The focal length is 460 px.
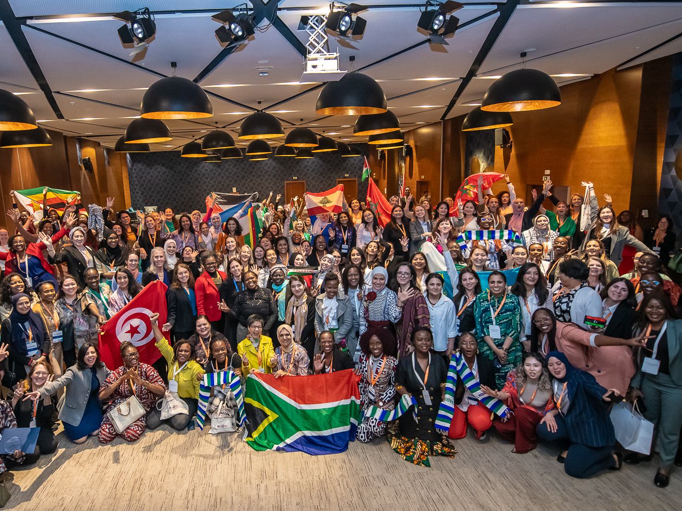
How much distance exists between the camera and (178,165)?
21697mm

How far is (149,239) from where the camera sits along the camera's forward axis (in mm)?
7227

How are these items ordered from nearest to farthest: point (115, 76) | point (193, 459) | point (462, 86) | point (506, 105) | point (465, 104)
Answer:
point (193, 459) < point (506, 105) < point (115, 76) < point (462, 86) < point (465, 104)

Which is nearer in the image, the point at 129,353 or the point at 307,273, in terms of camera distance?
the point at 129,353

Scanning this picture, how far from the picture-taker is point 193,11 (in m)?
4.04

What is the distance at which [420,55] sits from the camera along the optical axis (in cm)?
606

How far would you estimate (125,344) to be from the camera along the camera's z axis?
14.1ft

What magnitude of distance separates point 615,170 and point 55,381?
8759mm

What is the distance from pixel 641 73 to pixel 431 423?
662 centimetres

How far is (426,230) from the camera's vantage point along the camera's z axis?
7378 mm

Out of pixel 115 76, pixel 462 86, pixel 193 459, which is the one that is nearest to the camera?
pixel 193 459

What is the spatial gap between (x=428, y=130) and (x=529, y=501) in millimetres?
13271

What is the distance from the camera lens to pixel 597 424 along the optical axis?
3999 millimetres

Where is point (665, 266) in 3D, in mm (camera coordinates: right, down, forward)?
(4702, 160, 7407)

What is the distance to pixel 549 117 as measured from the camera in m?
9.95

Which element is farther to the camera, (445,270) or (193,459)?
(445,270)

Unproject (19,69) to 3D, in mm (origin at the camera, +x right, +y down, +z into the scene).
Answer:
(-4073, -2362, 5350)

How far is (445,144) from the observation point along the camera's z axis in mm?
14161

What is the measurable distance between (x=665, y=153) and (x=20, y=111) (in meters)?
8.72

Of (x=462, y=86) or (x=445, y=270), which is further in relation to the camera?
(x=462, y=86)

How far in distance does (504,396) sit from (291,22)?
4.06 m

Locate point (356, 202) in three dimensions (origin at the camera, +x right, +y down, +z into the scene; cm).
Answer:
(29, -111, 966)

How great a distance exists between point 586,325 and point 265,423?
3001 millimetres
